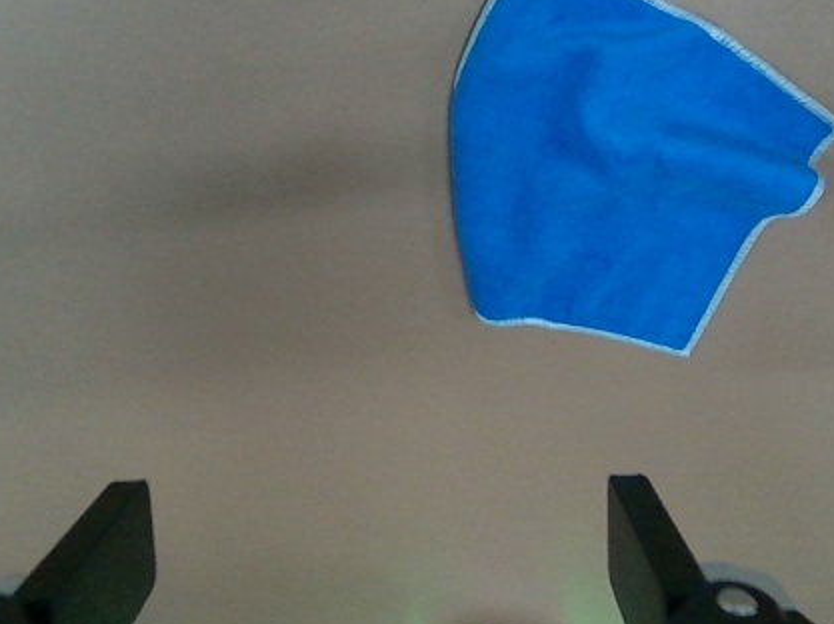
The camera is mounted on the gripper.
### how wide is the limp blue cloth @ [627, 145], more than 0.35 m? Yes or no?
no

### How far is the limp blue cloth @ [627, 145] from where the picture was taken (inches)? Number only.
17.8

